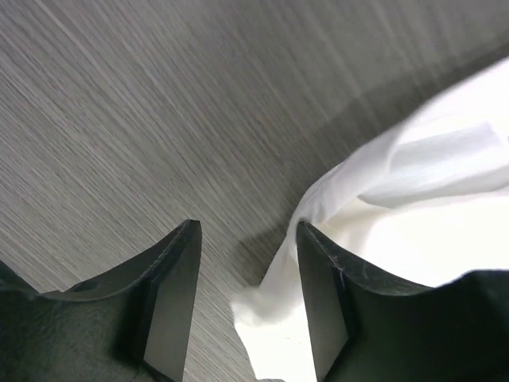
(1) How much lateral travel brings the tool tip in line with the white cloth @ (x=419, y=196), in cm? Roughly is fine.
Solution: 9 right
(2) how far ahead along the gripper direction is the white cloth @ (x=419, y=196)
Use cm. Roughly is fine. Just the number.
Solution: 2
